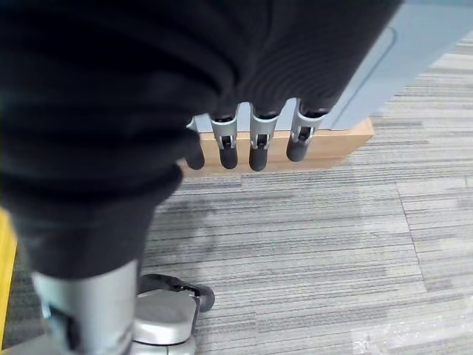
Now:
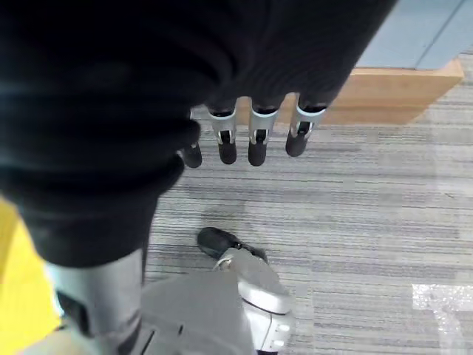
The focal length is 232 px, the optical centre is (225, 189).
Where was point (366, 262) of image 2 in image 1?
[308, 313]
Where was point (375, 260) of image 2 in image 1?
[316, 310]
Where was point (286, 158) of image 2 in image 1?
[224, 211]
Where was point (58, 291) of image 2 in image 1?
on the gripper
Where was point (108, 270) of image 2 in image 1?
on the gripper
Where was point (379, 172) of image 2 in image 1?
[312, 218]
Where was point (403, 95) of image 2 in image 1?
[325, 148]
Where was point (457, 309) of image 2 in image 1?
[392, 347]
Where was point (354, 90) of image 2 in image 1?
[280, 147]
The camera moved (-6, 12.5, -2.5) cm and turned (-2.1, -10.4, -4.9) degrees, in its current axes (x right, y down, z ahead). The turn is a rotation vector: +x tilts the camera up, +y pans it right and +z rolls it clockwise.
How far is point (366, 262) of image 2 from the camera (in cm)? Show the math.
In image 1: (308, 313)
Lens distortion: small
With the camera's turn undone = (308, 313) rotated by (2.1, 10.4, 4.9) degrees = (345, 321)
Disparity in y = 321 - 262 = 59 px
Pixels from centre = 321 - 189 = 132 px
Depth = (focal length × move down - pixels from centre × move ahead) / disparity = (232 × 12.5 - 132 × (-2.5)) / 59 = (2900 - (-330)) / 59 = 3230 / 59 = 54.7 cm
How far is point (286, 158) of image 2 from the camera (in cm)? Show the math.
In image 1: (224, 211)
Lens distortion: small
With the camera's turn undone = (224, 211) rotated by (2.1, 10.4, 4.9) degrees = (265, 204)
Disparity in y = 204 - 158 = 46 px
Pixels from centre = 204 - 189 = 15 px
Depth = (focal length × move down - pixels from centre × move ahead) / disparity = (232 × 12.5 - 15 × (-2.5)) / 46 = (2900 - (-37.5)) / 46 = 2937.5 / 46 = 63.9 cm
